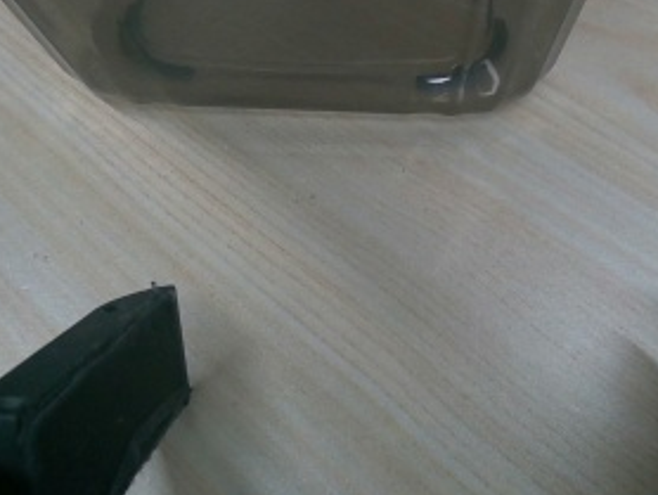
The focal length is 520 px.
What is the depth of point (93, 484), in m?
0.061
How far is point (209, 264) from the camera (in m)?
0.111
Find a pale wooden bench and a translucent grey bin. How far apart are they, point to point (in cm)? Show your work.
Pale wooden bench: pixel (384, 306), depth ≈ 10.6 cm
Translucent grey bin: pixel (289, 46), depth ≈ 14.0 cm
Offset in the image plane ≈ 7.3 cm
Depth offset = 14.0 − 10.6 = 3.4 cm
Straight-line distance = √(offset in the image plane² + depth offset²) = √(7.3² + 3.4²) = 8.1 cm
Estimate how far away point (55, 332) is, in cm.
10.3
